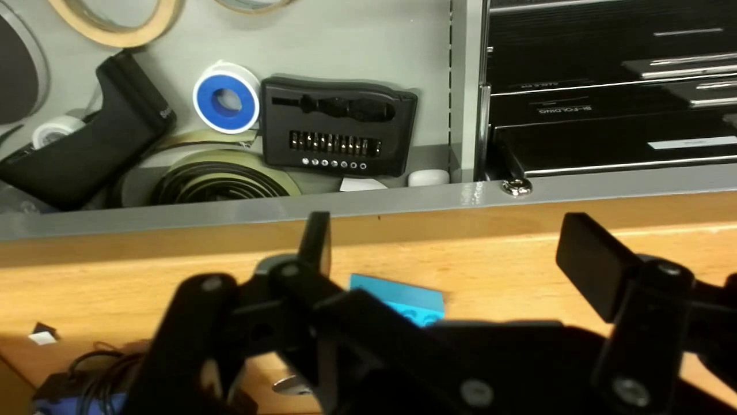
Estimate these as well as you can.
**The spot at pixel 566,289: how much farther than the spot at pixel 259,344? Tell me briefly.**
That's about 18.4 centimetres.

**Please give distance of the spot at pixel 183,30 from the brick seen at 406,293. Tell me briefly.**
~27.1 centimetres

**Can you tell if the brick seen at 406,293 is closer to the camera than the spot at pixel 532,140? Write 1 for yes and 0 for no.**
1

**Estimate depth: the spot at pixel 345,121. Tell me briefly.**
It's roughly 35.9 centimetres from the lens.

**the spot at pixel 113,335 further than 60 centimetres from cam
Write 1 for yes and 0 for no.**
0

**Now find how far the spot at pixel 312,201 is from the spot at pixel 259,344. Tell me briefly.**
That's roughly 22.3 centimetres.

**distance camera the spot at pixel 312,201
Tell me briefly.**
It's roughly 33.2 centimetres from the lens.

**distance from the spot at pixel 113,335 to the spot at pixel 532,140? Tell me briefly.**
About 37.5 centimetres apart.

